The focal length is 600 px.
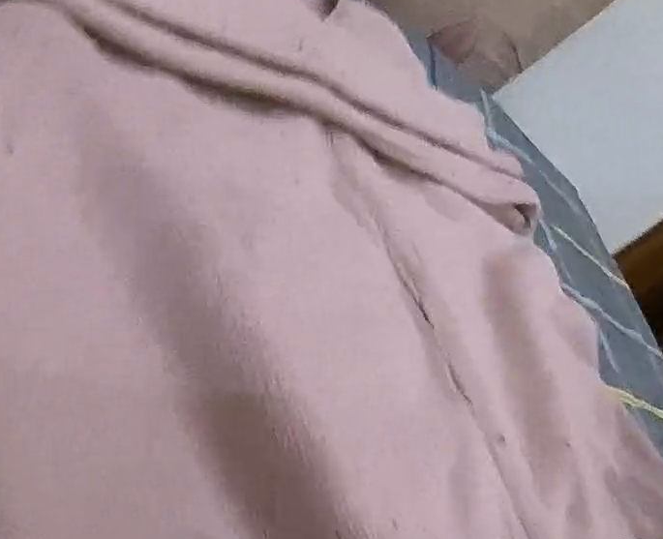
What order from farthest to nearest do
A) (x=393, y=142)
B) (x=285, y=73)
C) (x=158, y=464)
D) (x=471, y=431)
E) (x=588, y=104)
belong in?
(x=588, y=104) > (x=393, y=142) > (x=285, y=73) > (x=471, y=431) > (x=158, y=464)

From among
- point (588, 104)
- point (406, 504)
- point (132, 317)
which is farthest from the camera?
point (588, 104)

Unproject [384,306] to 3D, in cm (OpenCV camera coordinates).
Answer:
(2.1, 1.4, 23.5)

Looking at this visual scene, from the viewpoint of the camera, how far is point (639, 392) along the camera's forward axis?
49.4 centimetres

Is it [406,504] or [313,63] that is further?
[313,63]

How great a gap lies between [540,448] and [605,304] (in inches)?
15.36

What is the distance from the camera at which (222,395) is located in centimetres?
15.0

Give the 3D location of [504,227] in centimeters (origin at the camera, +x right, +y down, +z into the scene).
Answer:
(11.8, -3.0, 39.7)

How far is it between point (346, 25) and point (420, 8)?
0.588ft

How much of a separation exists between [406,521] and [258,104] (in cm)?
19.4

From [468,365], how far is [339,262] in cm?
7.4

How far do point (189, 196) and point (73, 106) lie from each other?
0.050 meters

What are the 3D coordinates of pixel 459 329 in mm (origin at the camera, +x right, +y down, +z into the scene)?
(58, 27, 266)

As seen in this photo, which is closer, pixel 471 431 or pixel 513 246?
pixel 471 431

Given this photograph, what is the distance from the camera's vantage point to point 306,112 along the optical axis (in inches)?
11.65

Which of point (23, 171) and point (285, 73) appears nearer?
point (23, 171)

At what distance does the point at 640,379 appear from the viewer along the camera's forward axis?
52.0 cm

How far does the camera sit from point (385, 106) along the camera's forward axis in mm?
351

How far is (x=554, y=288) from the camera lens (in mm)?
379

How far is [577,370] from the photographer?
0.352 meters

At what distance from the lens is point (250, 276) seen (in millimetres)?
188

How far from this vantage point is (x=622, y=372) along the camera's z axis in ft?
1.583
